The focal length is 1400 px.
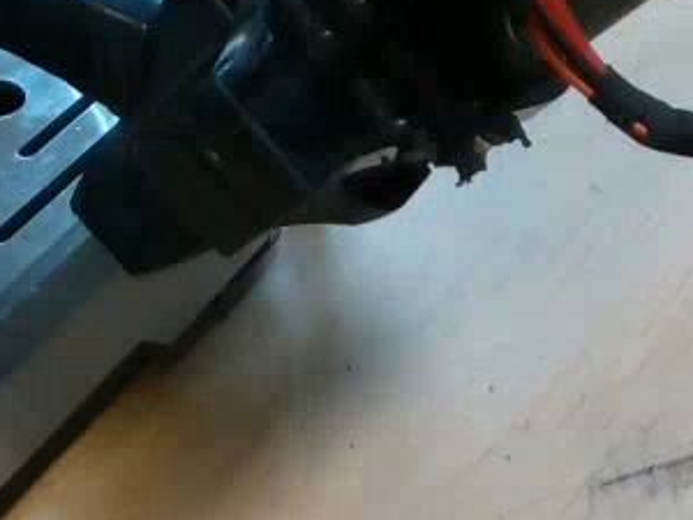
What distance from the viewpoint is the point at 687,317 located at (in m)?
0.44

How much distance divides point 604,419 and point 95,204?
18.8cm

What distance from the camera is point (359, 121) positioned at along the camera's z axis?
0.24 m

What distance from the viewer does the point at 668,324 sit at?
44.0cm

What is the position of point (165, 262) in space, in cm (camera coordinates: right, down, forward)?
(-3.7, 0.0, 28.5)

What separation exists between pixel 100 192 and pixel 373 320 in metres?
0.17

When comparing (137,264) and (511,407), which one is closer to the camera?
(137,264)

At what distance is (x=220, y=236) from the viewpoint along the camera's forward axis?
0.883 ft

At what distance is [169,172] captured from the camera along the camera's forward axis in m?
0.26

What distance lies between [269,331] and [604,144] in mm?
156

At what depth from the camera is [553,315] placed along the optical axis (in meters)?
0.44

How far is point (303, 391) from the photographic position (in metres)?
0.41

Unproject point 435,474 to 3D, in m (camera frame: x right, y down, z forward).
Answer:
(0.025, 0.060, 0.388)

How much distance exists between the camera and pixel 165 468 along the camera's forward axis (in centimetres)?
38.4

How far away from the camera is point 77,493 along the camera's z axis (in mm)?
376

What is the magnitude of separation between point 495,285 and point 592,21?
209 millimetres

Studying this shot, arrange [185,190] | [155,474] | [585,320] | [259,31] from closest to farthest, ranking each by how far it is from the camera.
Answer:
[259,31] → [185,190] → [155,474] → [585,320]

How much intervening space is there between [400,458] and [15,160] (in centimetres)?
13.5

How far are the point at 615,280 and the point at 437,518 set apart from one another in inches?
4.69

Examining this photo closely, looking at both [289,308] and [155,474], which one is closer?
[155,474]

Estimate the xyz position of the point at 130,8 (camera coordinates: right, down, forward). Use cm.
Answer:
(-4.0, -4.6, 26.4)

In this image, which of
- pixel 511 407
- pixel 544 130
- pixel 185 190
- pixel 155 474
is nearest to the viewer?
pixel 185 190

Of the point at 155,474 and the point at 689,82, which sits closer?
the point at 155,474
